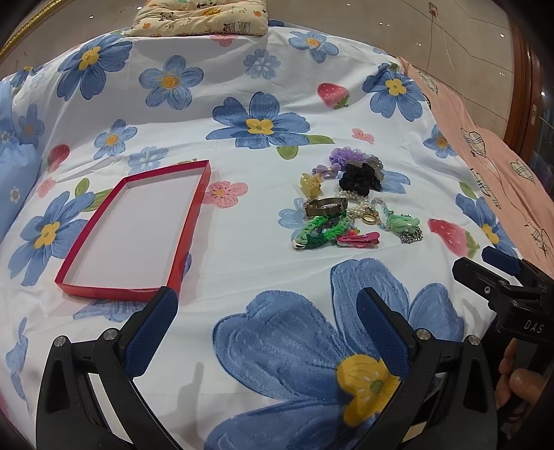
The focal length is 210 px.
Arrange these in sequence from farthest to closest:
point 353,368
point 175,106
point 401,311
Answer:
point 175,106 → point 401,311 → point 353,368

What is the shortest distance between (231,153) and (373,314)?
425mm

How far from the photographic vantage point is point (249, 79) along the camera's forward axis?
52.0cm

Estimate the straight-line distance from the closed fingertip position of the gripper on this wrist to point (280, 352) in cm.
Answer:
7.2

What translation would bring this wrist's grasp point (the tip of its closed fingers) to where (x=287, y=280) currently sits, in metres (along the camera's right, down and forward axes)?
(0.021, 0.019, 0.081)

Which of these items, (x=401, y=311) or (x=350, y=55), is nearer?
(x=401, y=311)

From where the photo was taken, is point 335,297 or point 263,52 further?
point 263,52

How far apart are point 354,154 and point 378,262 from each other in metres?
0.281

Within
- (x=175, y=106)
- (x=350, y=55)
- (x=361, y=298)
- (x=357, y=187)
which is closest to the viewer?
(x=361, y=298)

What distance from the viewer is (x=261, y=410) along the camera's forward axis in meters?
0.113

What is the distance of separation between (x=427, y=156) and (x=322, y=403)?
670 mm

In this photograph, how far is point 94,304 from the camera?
0.192 metres

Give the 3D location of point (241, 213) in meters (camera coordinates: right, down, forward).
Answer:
(-0.037, -0.021, 0.310)

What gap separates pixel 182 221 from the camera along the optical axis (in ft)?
0.981

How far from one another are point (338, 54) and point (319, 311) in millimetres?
777

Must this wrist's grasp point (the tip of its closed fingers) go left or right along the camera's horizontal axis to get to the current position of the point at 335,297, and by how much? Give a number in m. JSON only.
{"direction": "right", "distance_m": 0.064}

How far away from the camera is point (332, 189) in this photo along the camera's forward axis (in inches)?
13.92

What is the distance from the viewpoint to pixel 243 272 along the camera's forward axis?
0.752 feet

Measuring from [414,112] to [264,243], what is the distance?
0.701 m

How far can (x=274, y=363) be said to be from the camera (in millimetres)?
146

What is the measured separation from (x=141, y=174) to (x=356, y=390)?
0.494 meters

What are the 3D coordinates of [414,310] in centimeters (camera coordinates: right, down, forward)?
(15.3, 8.5, 16.9)

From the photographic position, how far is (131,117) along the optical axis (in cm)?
45.6

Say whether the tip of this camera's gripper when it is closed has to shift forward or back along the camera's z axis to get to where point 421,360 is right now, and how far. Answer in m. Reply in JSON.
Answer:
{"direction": "back", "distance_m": 0.083}

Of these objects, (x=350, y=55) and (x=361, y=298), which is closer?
(x=361, y=298)

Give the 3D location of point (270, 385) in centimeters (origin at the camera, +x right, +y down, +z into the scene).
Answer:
(0.3, 12.0, 13.1)

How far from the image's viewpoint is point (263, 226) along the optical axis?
0.949 ft
